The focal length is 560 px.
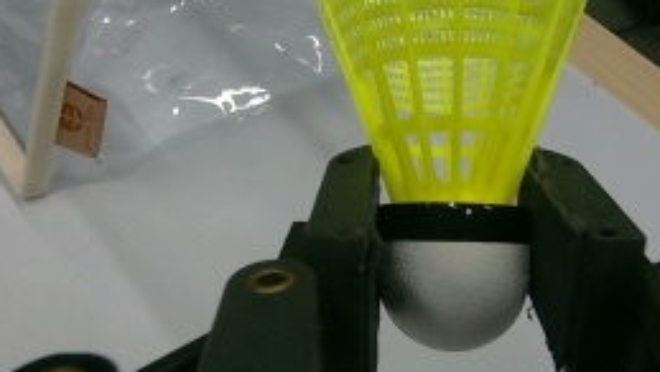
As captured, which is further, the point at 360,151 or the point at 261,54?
the point at 261,54

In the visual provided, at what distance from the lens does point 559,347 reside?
0.249 ft

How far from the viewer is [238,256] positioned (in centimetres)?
25.6

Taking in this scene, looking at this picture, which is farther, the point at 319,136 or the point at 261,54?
the point at 261,54

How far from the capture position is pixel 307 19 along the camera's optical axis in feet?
1.167

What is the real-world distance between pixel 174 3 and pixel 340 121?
0.433 feet

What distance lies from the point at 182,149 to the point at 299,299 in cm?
23.4

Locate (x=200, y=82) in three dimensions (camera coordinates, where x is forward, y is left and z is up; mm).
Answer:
(314, 70, 57)

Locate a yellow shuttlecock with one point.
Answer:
[457,19]

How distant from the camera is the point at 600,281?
2.75 inches

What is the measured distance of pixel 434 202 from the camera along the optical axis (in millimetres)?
82

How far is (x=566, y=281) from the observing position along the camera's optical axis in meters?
0.074

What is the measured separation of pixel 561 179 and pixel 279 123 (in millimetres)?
229

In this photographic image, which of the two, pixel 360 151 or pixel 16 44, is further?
pixel 16 44

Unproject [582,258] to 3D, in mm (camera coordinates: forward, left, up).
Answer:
(70, -33, -10)

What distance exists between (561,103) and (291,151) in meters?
0.177

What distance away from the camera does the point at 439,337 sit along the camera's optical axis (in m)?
0.087

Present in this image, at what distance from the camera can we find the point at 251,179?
0.920ft
